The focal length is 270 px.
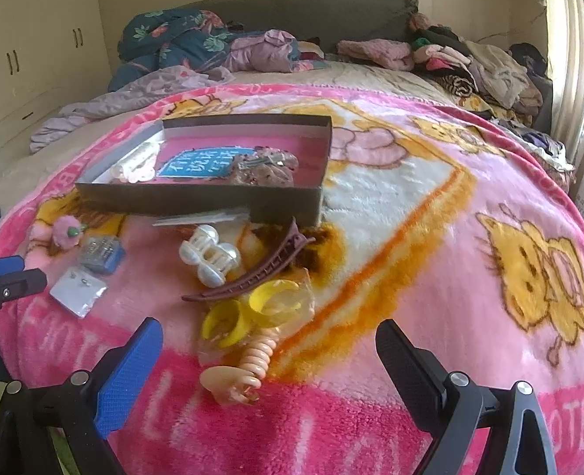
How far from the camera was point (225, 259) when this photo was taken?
0.197 m

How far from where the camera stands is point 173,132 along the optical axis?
0.427m

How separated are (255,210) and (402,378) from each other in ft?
0.608

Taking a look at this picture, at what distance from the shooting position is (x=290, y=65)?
3.494 ft

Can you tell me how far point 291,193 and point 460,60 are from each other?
5.557ft

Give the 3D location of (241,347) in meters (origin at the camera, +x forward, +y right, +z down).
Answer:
(0.160, -0.032, 0.070)

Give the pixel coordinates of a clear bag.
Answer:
(254, 311)

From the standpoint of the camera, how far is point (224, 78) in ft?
3.123

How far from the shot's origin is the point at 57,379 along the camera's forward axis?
13.3 centimetres

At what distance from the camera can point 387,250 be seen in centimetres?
21.9

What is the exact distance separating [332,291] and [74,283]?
23.0 cm

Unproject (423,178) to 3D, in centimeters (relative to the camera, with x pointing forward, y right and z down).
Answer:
(30.9, 16.8, -7.5)

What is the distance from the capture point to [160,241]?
0.769 feet

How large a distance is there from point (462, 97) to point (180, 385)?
1.734 meters

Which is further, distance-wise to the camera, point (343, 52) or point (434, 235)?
point (343, 52)

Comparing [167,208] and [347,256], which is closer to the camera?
[347,256]

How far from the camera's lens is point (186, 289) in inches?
7.76

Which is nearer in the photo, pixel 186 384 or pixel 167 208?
pixel 186 384
